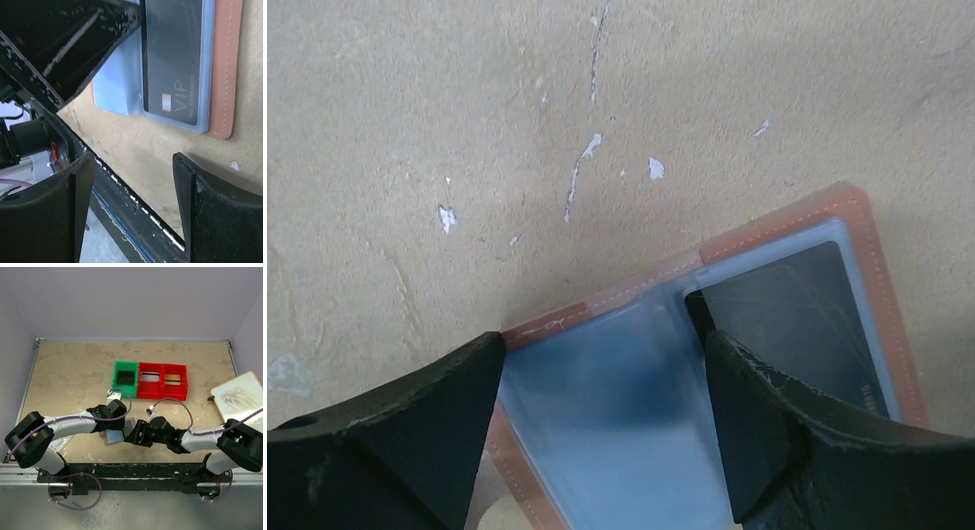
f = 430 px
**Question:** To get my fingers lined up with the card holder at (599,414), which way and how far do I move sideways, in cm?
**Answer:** Left by 0.2 cm

